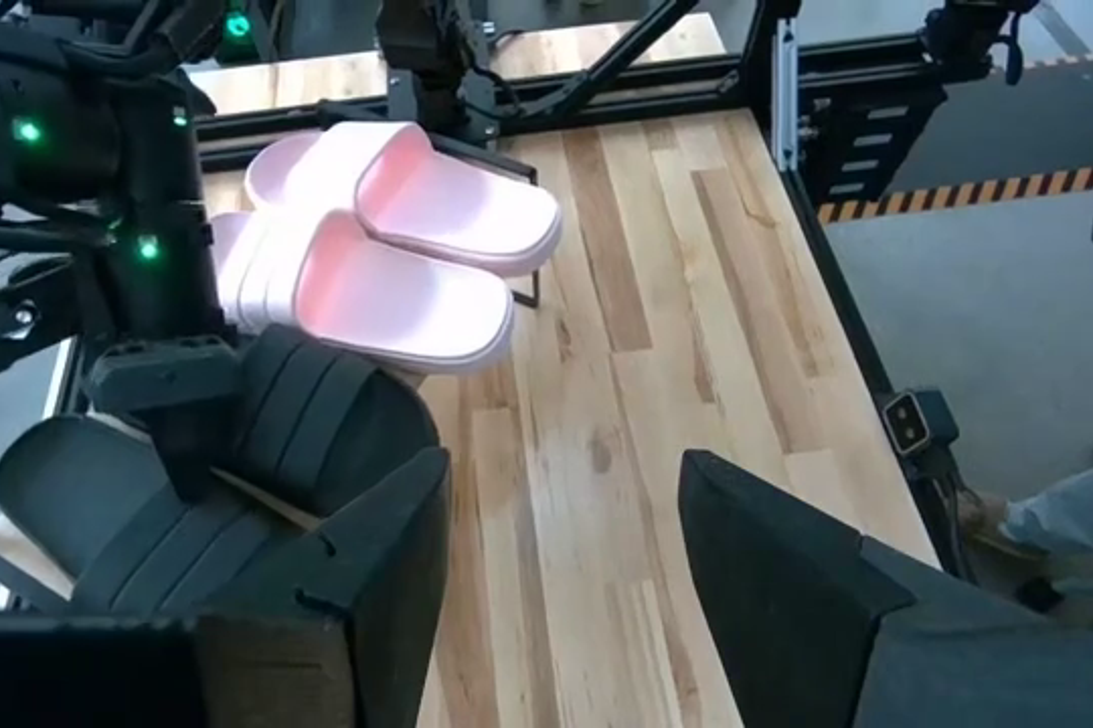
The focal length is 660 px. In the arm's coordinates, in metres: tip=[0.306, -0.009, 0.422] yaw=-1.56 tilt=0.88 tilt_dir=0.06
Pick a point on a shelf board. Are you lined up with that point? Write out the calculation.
Shelf board: pixel (262, 496)
Going straight down, the gripper lands at: (571, 694)
Gap right in the picture ≈ -0.181 m
Gap up in the picture ≈ 0.093 m
Picture right, in the arm's axes = (cos(yaw), sin(yaw)) = (cos(-1.56), sin(-1.56)) = (0.011, -1.000)
Picture up, in the arm's axes = (-sin(yaw), cos(yaw)) = (1.000, 0.011)
Move = gap right · picture right + gap up · picture up = -0.181 · (0.011, -1.000) + 0.093 · (1.000, 0.011) = (0.091, 0.182) m
New position = tip + move = (0.306, -0.009) + (0.091, 0.182) = (0.397, 0.173) m
Length of the move = √(0.091² + 0.182²) = 0.203 m
Lined up (within 0.02 m)? 0.203 ≥ 0.02, so no
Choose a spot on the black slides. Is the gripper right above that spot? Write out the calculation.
Black slides: pixel (304, 405)
Going straight down, the gripper lands at: (571, 694)
Gap right in the picture ≈ -0.154 m
Gap up in the picture ≈ 0.140 m
Picture right, in the arm's axes = (cos(yaw), sin(yaw)) = (cos(-1.56), sin(-1.56)) = (0.011, -1.000)
Picture up, in the arm's axes = (-sin(yaw), cos(yaw)) = (1.000, 0.011)
Move = gap right · picture right + gap up · picture up = -0.154 · (0.011, -1.000) + 0.140 · (1.000, 0.011) = (0.138, 0.156) m
New position = tip + move = (0.306, -0.009) + (0.138, 0.156) = (0.444, 0.147) m
Length of the move = √(0.138² + 0.156²) = 0.208 m
Lined up (within 0.02 m)? 0.208 ≥ 0.02, so no
